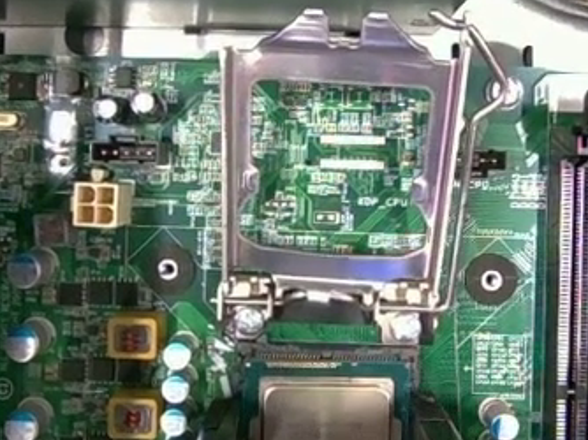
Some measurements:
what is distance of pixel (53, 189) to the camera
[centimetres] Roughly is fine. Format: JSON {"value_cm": 17}
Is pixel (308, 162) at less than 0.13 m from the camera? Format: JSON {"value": false}
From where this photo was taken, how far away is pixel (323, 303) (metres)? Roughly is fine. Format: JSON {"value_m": 0.16}
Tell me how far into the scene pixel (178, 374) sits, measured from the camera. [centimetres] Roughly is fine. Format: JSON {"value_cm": 16}
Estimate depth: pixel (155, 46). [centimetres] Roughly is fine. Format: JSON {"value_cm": 17}
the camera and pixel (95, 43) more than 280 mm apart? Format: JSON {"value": false}
